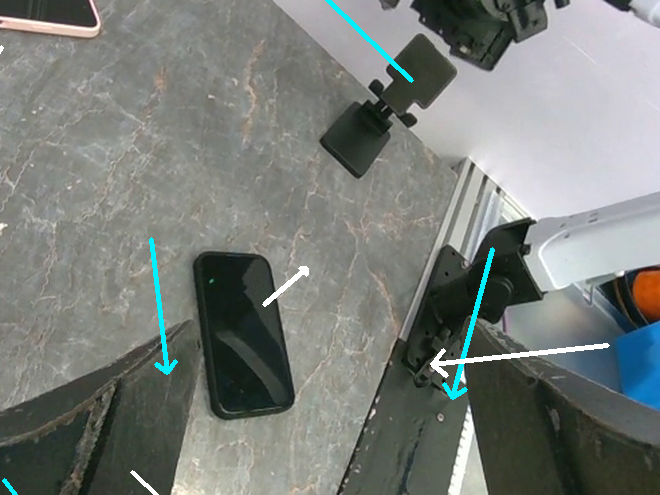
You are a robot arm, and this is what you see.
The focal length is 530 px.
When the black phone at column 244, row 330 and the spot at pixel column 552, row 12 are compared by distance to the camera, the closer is the black phone at column 244, row 330.
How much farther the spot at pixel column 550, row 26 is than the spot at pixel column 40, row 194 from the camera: 0.24 m.
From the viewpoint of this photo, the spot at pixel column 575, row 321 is 0.80 m away.
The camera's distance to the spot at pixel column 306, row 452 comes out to 0.46 m.
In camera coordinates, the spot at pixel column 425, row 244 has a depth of 0.68 m.
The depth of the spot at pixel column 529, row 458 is 0.09 m.
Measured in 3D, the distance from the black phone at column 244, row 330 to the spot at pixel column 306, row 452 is 0.12 m.
